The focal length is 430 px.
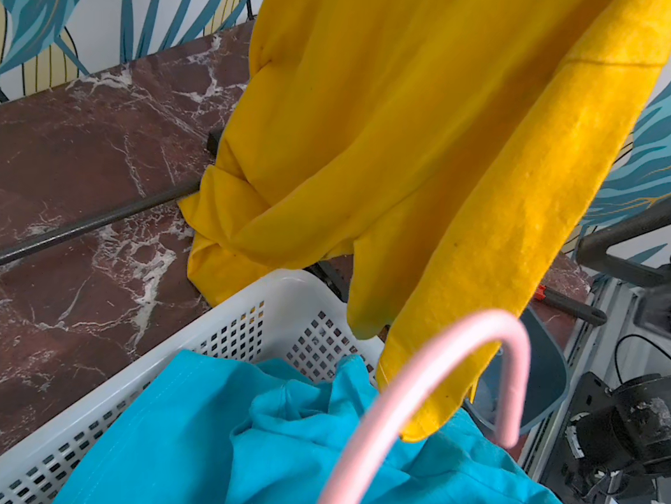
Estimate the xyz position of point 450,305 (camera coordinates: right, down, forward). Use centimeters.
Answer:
(5.6, 2.6, 21.4)

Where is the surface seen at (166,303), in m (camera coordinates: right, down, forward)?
(-0.179, 0.052, 0.438)

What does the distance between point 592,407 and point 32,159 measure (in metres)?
0.734

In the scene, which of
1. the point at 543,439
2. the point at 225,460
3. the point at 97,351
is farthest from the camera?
the point at 543,439

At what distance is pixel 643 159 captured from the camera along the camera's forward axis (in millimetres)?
644

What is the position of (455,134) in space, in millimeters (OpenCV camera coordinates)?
(55, -50, 209)

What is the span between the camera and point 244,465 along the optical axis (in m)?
0.257

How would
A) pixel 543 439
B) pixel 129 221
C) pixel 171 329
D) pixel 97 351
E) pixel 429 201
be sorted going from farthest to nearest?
pixel 543 439
pixel 129 221
pixel 171 329
pixel 97 351
pixel 429 201

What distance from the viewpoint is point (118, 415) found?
290 mm

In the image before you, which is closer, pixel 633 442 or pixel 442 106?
pixel 442 106

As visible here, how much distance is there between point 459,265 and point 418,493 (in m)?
0.142

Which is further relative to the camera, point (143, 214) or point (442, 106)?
point (143, 214)

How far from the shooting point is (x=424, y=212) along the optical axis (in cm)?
24.5

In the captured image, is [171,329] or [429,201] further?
[171,329]

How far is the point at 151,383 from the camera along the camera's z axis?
28.2 cm

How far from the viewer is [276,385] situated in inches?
13.43

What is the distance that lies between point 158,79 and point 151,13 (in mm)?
91

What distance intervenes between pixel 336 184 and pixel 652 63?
0.567 feet

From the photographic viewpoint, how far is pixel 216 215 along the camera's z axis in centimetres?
46.1

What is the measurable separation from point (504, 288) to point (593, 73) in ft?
0.275

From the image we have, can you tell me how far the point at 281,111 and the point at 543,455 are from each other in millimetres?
463

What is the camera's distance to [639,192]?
666 mm

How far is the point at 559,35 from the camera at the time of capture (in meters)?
0.167
